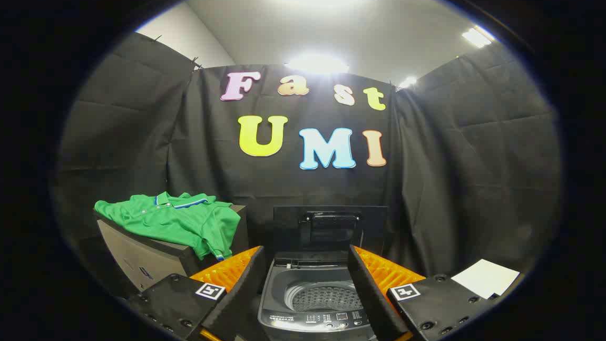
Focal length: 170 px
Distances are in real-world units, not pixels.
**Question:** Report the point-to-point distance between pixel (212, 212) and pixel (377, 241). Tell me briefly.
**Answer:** Just about 49.3 cm.

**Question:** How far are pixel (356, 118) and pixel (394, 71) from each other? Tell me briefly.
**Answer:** Around 243.3 cm, point to point.

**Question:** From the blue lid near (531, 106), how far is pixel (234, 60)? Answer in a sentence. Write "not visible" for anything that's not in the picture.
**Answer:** not visible

